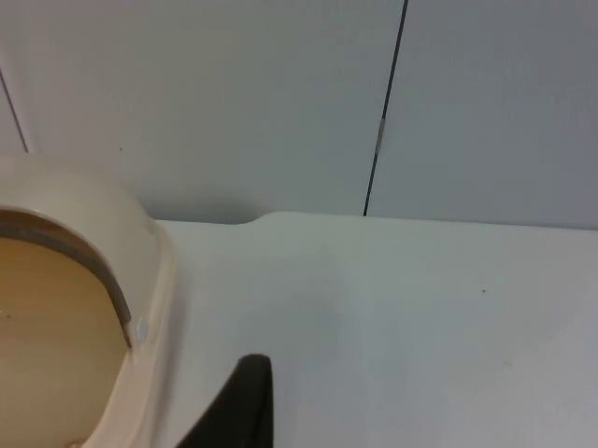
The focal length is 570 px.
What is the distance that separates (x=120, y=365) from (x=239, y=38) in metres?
0.31

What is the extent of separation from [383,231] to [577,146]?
0.764 feet

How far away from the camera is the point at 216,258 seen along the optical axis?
0.66 meters

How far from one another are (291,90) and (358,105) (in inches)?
2.82

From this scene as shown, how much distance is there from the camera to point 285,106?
591 millimetres

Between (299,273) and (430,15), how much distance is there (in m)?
0.30

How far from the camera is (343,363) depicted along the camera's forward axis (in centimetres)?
56.3

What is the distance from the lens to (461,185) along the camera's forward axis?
67.4 cm

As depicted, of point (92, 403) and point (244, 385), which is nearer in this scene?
point (244, 385)

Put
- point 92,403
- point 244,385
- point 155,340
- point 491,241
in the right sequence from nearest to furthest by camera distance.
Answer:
point 244,385, point 155,340, point 92,403, point 491,241

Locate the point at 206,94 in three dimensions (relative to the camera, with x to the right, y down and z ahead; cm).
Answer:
(-9.3, -14.8, 58.1)

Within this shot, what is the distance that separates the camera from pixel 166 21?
20.49 inches

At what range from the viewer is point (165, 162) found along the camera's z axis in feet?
2.15

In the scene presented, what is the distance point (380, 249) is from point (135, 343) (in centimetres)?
36.2

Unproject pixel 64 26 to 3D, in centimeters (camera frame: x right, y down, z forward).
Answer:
(-21.4, -19.6, 52.7)

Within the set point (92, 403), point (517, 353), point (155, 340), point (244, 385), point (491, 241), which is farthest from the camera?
point (491, 241)

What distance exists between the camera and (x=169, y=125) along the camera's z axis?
0.61m

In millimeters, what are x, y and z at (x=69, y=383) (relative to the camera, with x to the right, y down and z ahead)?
(-207, 130, 521)

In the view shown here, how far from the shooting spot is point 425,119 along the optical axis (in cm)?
60.0

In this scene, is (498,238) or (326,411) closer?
(326,411)

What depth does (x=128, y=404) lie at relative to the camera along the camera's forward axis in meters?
0.37

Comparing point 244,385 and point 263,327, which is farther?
point 263,327

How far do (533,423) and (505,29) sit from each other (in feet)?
1.18
